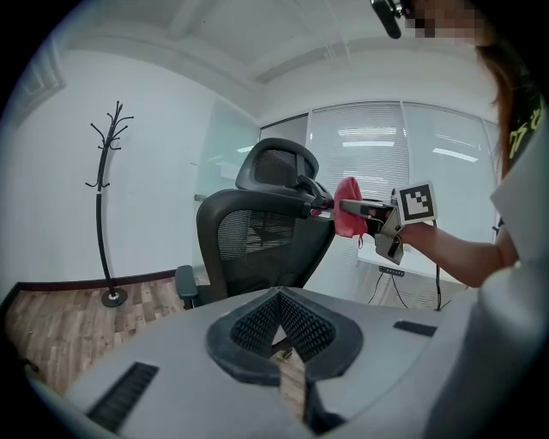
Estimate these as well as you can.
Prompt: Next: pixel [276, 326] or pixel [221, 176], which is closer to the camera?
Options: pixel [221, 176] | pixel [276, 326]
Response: pixel [276, 326]

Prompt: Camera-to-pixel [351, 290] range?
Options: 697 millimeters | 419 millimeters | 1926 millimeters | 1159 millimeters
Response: 1159 millimeters

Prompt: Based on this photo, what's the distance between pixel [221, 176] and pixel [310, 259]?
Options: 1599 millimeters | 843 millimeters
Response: 1599 millimeters

